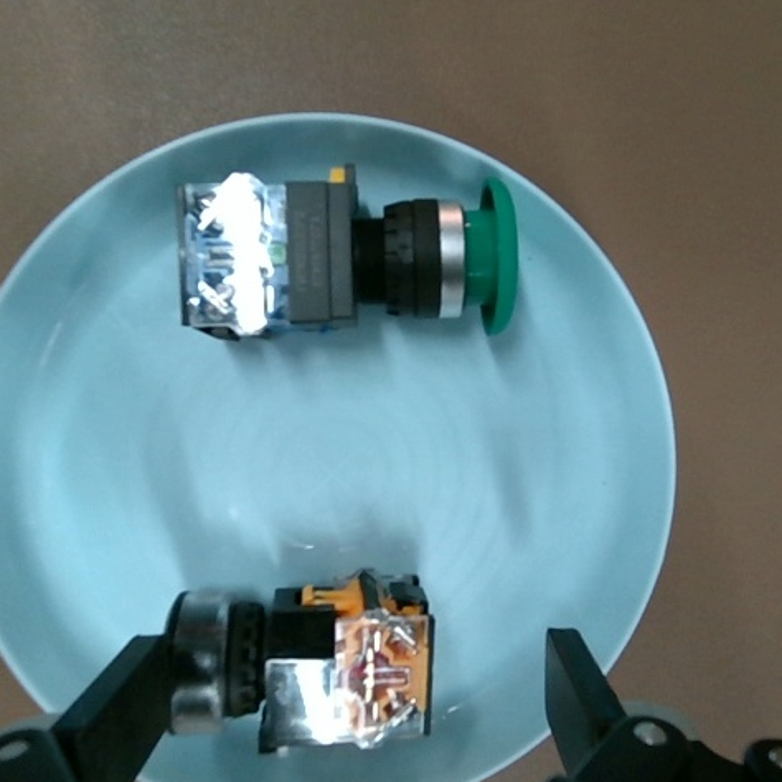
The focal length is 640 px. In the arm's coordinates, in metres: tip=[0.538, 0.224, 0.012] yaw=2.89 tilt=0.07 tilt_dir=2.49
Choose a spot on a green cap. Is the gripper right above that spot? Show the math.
Green cap: at (499, 258)
Where the gripper would land: (361, 645)
Gap right in the picture ≈ 0.035 m
Gap up in the picture ≈ 0.097 m
Picture right, in the arm's axes = (cos(yaw), sin(yaw)) = (cos(2.89), sin(2.89)) = (-0.969, 0.249)
Picture up, in the arm's axes = (-sin(yaw), cos(yaw)) = (-0.249, -0.969)
Move = gap right · picture right + gap up · picture up = 0.035 · (-0.969, 0.249) + 0.097 · (-0.249, -0.969) = (-0.058, -0.085) m
New position = tip + move = (0.538, 0.224) + (-0.058, -0.085) = (0.480, 0.139) m
Distance to move = √((-0.058)² + (-0.085)²) = 0.103 m
Lined up (within 0.02 m)? 0.103 ≥ 0.02, so no
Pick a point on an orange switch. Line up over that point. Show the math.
Orange switch: at (337, 660)
Where the gripper would land: (361, 645)
Gap right in the picture ≈ -0.006 m
Gap up in the picture ≈ 0.002 m
Picture right, in the arm's axes = (cos(yaw), sin(yaw)) = (cos(2.89), sin(2.89)) = (-0.969, 0.249)
Picture up, in the arm's axes = (-sin(yaw), cos(yaw)) = (-0.249, -0.969)
Move = gap right · picture right + gap up · picture up = -0.006 · (-0.969, 0.249) + 0.002 · (-0.249, -0.969) = (0.005, -0.003) m
New position = tip + move = (0.538, 0.224) + (0.005, -0.003) = (0.543, 0.221) m
Distance to move = √(0.005² + (-0.003)²) = 0.006 m
Already lined up (within 0.02 m)? 0.006 < 0.02, so yes
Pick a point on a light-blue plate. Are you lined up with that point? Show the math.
Light-blue plate: at (33, 413)
Where the gripper would land: (361, 645)
Gap right in the picture ≈ -0.085 m
Gap up in the picture ≈ 0.061 m
Picture right, in the arm's axes = (cos(yaw), sin(yaw)) = (cos(2.89), sin(2.89)) = (-0.969, 0.249)
Picture up, in the arm's axes = (-sin(yaw), cos(yaw)) = (-0.249, -0.969)
Move = gap right · picture right + gap up · picture up = -0.085 · (-0.969, 0.249) + 0.061 · (-0.249, -0.969) = (0.067, -0.080) m
New position = tip + move = (0.538, 0.224) + (0.067, -0.080) = (0.605, 0.144) m
Distance to move = √(0.067² + (-0.080)²) = 0.104 m
Lined up (within 0.02 m)? 0.104 ≥ 0.02, so no
